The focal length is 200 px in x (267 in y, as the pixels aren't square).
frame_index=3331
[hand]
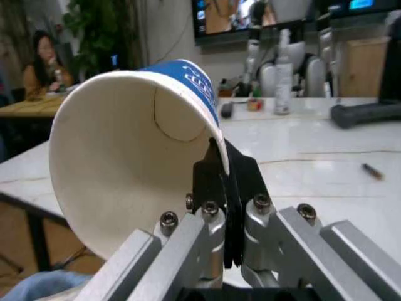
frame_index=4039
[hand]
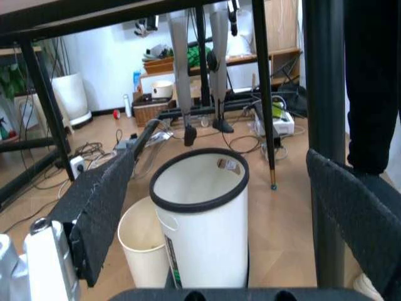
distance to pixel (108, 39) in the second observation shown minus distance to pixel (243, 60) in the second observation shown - 44 cm
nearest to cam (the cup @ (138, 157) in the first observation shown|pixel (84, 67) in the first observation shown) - the cup @ (138, 157) in the first observation shown
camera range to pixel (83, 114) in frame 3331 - 13 cm
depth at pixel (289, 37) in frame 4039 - 206 cm
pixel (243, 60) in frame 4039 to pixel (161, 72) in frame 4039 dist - 92 cm
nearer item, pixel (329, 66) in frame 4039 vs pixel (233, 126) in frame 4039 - pixel (329, 66) in frame 4039
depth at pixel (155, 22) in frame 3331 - 282 cm
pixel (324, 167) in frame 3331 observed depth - 46 cm
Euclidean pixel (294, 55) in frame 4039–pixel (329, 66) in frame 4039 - 218 cm
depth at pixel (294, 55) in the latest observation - 215 cm
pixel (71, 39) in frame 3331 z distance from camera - 300 cm
